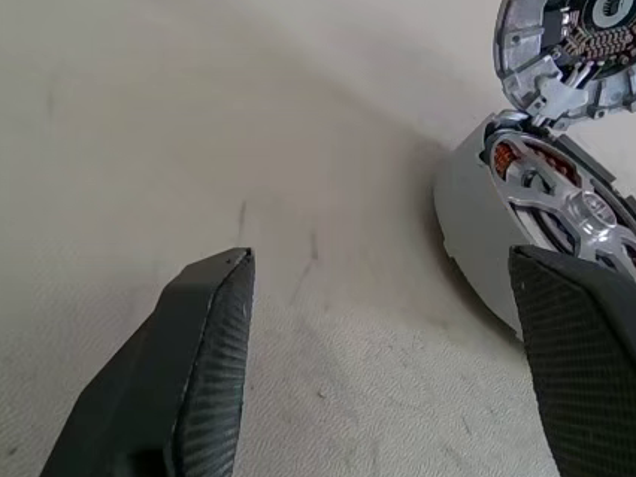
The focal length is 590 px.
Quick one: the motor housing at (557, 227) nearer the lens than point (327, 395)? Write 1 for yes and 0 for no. 0
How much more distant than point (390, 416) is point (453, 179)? Depth difference is 5.0 cm.
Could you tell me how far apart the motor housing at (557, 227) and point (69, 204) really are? Somewhere around 13.7 cm.
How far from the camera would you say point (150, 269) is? Its depth is about 12.3 cm.
